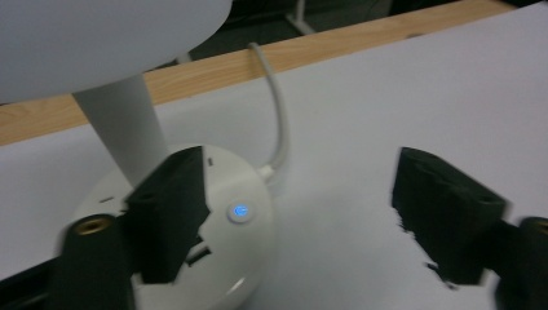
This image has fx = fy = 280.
When the stem at (124, 133) and the lit blue button at (238, 211) are compared by distance to the camera, the closer is the stem.
The range from the camera to the spot at pixel (102, 218) is 66 mm.
The range from the camera to the spot at pixel (66, 206) is 196 mm.
The spot at pixel (237, 196) lies at roughly 171 mm from the camera.
The spot at pixel (416, 48) lies at roughly 353 mm from the camera.
Relative to the camera, the spot at pixel (248, 106) sits at a depth of 269 mm.
